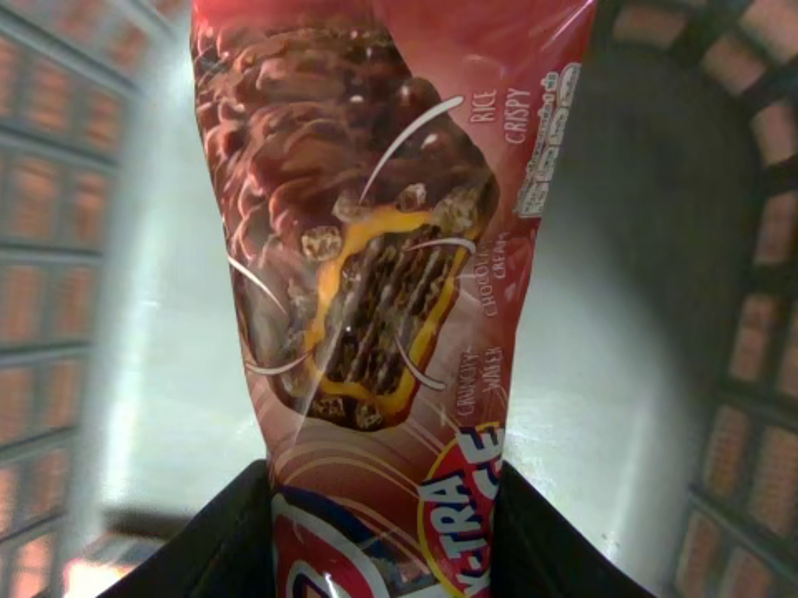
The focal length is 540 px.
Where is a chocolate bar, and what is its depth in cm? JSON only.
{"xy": [356, 208], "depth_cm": 6.6}
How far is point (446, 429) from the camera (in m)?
0.07
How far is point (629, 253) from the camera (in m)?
0.19
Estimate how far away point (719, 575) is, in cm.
16.4
